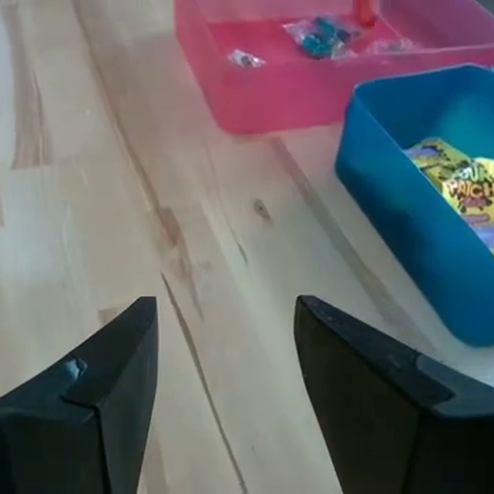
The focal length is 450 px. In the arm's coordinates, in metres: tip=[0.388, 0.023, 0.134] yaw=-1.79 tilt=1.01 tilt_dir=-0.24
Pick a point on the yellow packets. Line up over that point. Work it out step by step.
Yellow packets: pixel (474, 185)
Going straight down, the gripper lands at: (207, 455)
Offset right in the picture ≈ 0.169 m
Offset up in the picture ≈ 0.150 m
Picture right, in the arm's axes = (cos(yaw), sin(yaw)) = (cos(-1.79), sin(-1.79)) = (-0.217, -0.976)
Picture up, in the arm's axes = (-sin(yaw), cos(yaw)) = (0.976, -0.217)
Move = offset right * picture right + offset up * picture up = 0.169 * (-0.217, -0.976) + 0.150 * (0.976, -0.217) = (0.110, -0.197) m
Goal = tip + move = (0.388, 0.023) + (0.110, -0.197) = (0.498, -0.174) m
Distance to move = sqrt(0.110^2 + (-0.197)^2) = 0.226 m
Lined up before the move (within 0.02 m)? 0.226 >= 0.02, so no
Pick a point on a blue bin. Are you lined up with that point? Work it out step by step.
Blue bin: pixel (405, 205)
Going straight down, the gripper lands at: (207, 455)
Offset right in the picture ≈ 0.122 m
Offset up in the picture ≈ 0.137 m
Picture right, in the arm's axes = (cos(yaw), sin(yaw)) = (cos(-1.79), sin(-1.79)) = (-0.217, -0.976)
Picture up, in the arm's axes = (-sin(yaw), cos(yaw)) = (0.976, -0.217)
Move = offset right * picture right + offset up * picture up = 0.122 * (-0.217, -0.976) + 0.137 * (0.976, -0.217) = (0.107, -0.149) m
Goal = tip + move = (0.388, 0.023) + (0.107, -0.149) = (0.495, -0.126) m
Distance to move = sqrt(0.107^2 + (-0.149)^2) = 0.183 m
Lined up (within 0.02 m)? 0.183 >= 0.02, so no
